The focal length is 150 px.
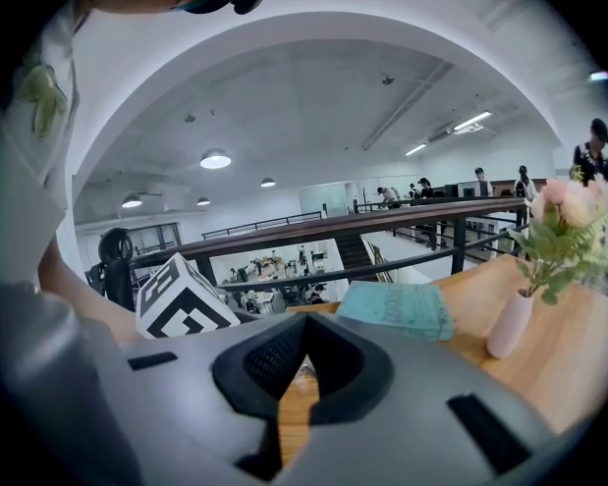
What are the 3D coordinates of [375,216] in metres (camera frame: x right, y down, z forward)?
(0.271, -0.100, 0.522)

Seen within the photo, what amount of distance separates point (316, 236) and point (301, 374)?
1.411 feet

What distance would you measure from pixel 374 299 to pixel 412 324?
0.11 m

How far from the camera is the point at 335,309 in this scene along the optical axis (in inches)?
14.80

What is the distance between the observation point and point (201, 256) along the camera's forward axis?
58.8 centimetres

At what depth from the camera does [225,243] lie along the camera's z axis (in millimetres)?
571

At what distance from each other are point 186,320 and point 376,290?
406mm

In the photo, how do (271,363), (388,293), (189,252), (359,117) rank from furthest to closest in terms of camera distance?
(359,117)
(189,252)
(388,293)
(271,363)

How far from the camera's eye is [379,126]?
3446mm

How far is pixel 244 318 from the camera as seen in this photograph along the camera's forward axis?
216 mm

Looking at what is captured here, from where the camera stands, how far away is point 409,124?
3.03 meters

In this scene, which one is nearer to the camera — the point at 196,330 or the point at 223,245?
the point at 196,330

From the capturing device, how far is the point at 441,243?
6.788 feet

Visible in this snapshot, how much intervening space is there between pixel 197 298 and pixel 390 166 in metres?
6.50

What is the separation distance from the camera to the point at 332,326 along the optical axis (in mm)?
83

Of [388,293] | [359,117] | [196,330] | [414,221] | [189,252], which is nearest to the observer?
[196,330]

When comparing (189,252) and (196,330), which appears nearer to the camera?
(196,330)

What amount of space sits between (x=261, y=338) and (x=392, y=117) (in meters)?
5.00

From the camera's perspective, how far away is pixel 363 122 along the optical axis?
10.681ft

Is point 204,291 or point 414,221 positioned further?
point 414,221

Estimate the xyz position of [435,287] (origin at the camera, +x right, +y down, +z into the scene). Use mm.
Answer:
(348, 119, 307)

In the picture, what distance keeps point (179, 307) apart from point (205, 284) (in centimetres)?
4.8

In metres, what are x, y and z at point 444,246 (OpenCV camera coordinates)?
(2.500, 0.077, 2.047)
